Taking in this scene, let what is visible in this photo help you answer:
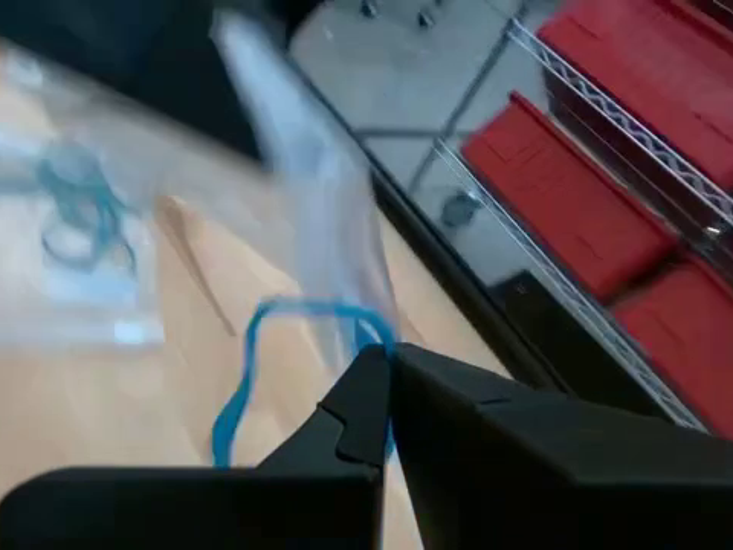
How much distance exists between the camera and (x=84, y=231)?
27.9 cm

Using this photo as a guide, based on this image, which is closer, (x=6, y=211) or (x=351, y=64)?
(x=6, y=211)

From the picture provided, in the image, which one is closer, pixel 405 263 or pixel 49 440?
pixel 49 440

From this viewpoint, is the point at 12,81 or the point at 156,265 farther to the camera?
the point at 12,81

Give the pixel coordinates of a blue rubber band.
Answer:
[249, 368]

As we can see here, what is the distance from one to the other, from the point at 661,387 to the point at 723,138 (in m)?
0.502

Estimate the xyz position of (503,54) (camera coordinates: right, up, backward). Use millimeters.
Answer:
(330, 538, -1224)

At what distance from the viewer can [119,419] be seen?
22.2 centimetres

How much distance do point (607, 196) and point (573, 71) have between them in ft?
0.967

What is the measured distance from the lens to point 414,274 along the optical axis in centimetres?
39.6

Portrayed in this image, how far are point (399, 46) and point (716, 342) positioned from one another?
261.3cm

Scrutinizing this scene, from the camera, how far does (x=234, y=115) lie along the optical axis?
3.59 inches

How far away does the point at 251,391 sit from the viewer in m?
0.263

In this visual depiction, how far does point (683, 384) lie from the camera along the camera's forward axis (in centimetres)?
105.0

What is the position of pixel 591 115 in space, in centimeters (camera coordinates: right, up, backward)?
(49.7, 35.4, -112.4)

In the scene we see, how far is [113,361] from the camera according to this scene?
23.9 centimetres

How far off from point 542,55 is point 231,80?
4.030 ft

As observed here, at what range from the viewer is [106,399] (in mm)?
225
